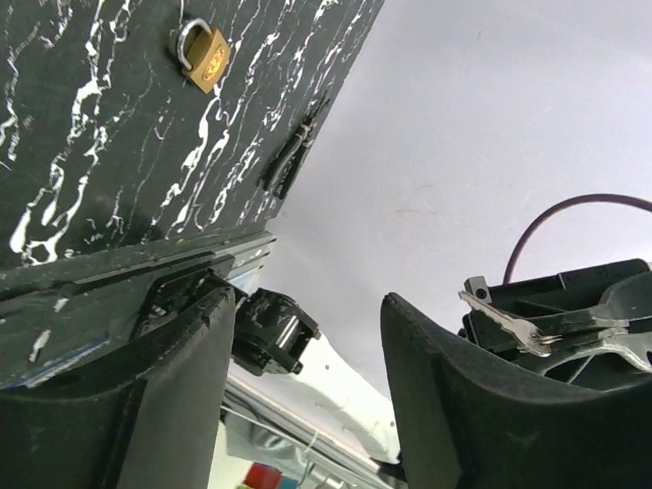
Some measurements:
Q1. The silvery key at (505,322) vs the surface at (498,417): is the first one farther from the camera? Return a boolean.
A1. True

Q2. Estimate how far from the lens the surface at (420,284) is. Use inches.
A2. The depth of the surface at (420,284) is 29.8in.

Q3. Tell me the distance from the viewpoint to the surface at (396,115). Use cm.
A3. The surface at (396,115) lies at roughly 72.9cm from the camera.

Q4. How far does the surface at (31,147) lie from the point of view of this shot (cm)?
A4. In camera coordinates, the surface at (31,147) has a depth of 20.6cm.

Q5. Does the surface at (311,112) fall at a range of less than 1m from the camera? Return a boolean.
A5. True

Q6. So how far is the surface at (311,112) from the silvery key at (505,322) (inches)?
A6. Going straight from the surface at (311,112) to the silvery key at (505,322) covers 18.9in.

